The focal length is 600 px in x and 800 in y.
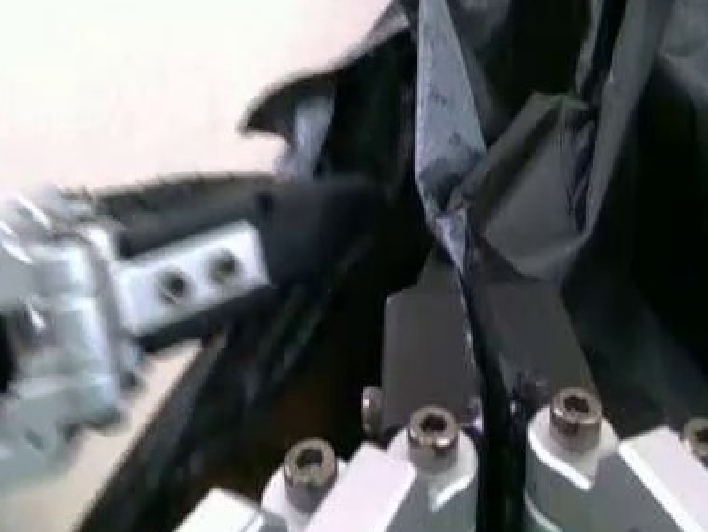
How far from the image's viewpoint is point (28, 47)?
0.504 meters

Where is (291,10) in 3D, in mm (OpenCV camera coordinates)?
(-40, -126, 399)

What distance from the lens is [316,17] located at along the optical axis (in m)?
0.393

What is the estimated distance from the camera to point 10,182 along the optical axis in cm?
54.4

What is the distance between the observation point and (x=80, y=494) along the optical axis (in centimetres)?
60.7

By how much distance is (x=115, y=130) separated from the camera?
48.4cm

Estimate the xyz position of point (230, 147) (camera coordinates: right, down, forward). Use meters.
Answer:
(-0.088, -0.064, 0.442)

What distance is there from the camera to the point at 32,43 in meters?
0.501

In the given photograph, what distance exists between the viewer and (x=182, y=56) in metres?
0.443

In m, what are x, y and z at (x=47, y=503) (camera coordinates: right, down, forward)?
(-0.311, 0.181, 0.633)

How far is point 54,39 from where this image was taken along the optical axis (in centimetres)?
49.0

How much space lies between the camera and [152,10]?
44.5cm
